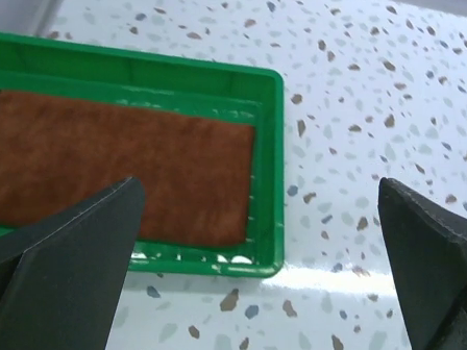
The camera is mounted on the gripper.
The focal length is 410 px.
**How far away is the rust-brown towel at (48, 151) from the hand's fingertips in metres?**
About 0.381 metres from the rust-brown towel.

